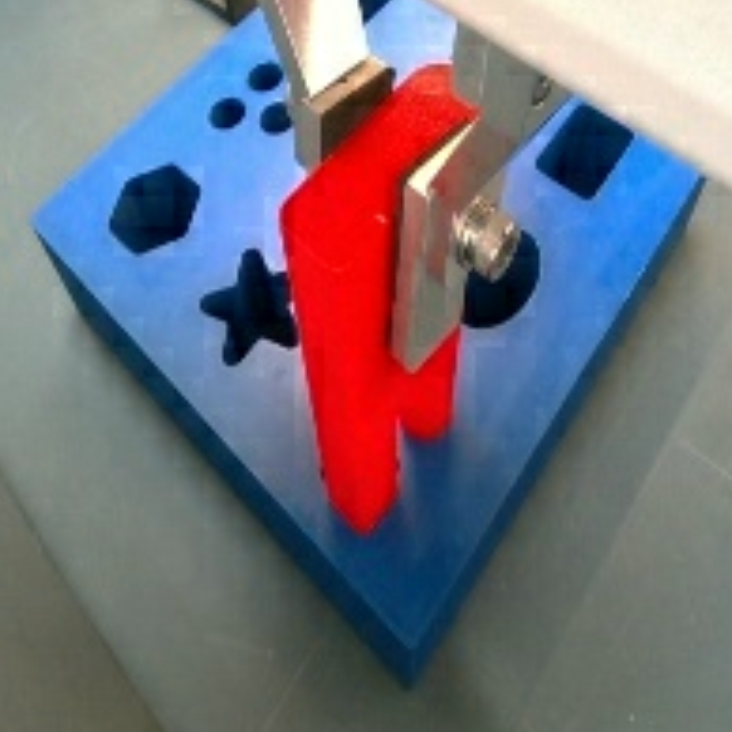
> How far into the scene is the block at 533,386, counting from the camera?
It's roughly 22.1 centimeters from the lens.
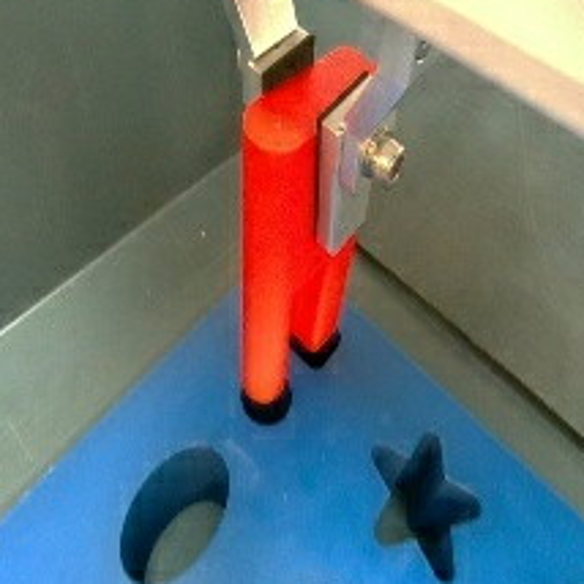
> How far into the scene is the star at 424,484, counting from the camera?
It's roughly 19.8 centimeters from the lens.
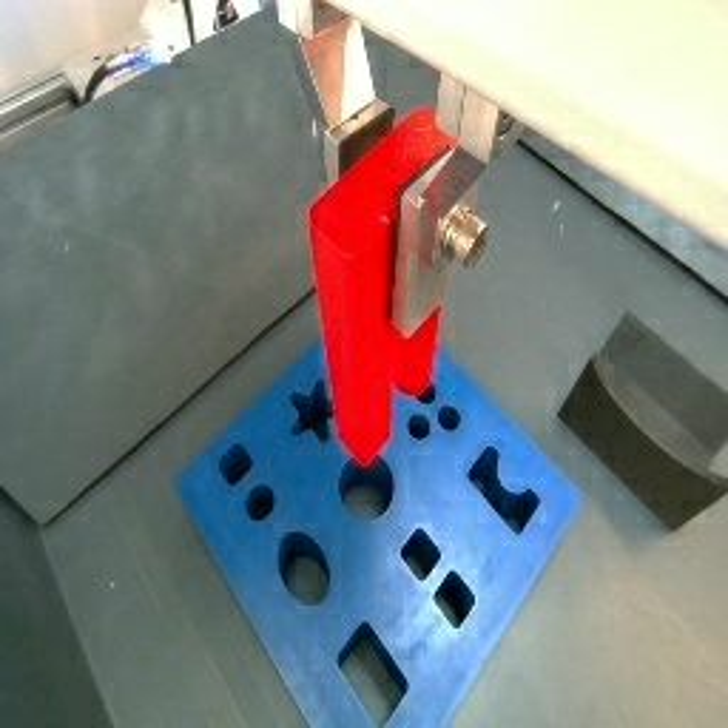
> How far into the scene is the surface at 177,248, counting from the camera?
It's roughly 41.2 centimeters from the lens.
